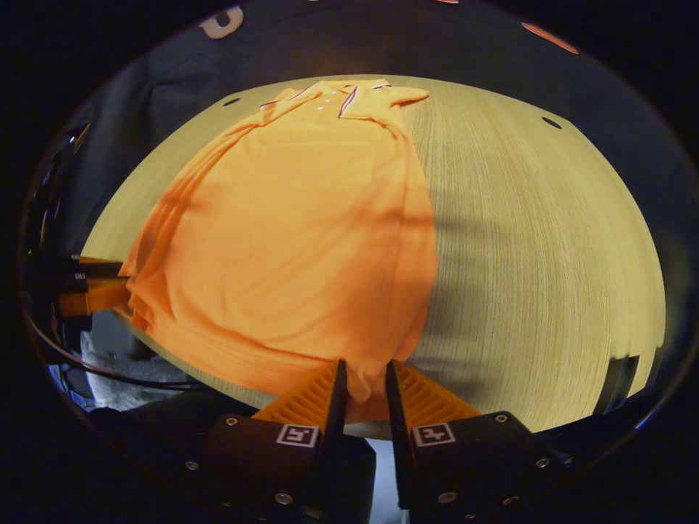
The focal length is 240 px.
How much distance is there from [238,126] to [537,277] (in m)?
0.41

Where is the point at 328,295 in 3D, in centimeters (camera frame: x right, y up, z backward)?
(-1.4, -2.5, -15.0)

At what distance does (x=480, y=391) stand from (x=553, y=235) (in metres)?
0.17

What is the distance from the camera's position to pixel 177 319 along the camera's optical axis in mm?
153

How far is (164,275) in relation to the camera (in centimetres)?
17.2

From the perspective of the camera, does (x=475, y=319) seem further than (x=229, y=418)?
Yes

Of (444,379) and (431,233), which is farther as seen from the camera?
(431,233)

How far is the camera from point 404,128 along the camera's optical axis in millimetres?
227

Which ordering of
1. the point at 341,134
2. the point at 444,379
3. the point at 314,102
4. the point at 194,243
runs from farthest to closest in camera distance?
the point at 314,102 → the point at 341,134 → the point at 194,243 → the point at 444,379

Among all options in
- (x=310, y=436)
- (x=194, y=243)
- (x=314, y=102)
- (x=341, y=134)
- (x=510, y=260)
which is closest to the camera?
(x=310, y=436)

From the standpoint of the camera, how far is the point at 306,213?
182mm

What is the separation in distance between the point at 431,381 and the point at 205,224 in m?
0.23

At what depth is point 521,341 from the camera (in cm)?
12.1

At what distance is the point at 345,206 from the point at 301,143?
126 mm

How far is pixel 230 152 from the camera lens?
0.24 metres

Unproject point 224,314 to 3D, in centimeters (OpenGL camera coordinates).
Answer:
(-9.3, -4.3, -15.2)

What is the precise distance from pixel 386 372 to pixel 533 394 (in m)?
0.12

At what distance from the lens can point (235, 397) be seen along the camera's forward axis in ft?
0.43

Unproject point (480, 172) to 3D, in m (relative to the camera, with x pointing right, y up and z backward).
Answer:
(0.130, 0.104, -0.192)

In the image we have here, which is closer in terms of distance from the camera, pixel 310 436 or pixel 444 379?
pixel 310 436

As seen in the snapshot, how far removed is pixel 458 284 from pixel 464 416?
98 mm

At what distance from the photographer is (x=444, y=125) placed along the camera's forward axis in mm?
240

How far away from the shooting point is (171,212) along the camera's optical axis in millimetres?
204
